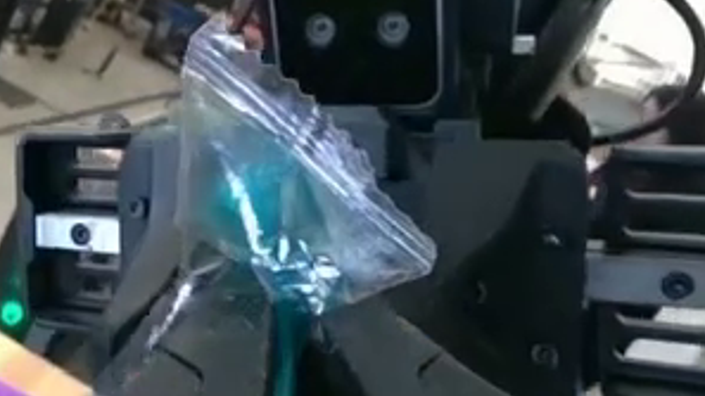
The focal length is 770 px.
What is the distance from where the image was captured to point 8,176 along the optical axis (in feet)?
11.52

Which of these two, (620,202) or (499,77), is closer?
(620,202)

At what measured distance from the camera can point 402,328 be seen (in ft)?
0.27

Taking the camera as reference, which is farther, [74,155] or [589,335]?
[74,155]

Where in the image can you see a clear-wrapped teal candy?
[264,212]

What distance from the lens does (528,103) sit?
252 millimetres

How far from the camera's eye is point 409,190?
0.18 meters

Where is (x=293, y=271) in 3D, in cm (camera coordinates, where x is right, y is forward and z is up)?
(-0.8, 9.6, -0.9)

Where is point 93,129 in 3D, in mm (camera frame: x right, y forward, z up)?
(-70, 200, 19)

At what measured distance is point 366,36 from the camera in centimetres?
19.4

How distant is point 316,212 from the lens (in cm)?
9.7

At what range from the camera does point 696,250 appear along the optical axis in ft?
0.58

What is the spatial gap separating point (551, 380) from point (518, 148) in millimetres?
46

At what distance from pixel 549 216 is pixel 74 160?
4.91 inches

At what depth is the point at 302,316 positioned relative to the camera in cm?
8.8

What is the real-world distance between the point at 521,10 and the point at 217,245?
16.7 centimetres

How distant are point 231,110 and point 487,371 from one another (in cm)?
8.7

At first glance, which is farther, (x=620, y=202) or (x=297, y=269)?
(x=620, y=202)
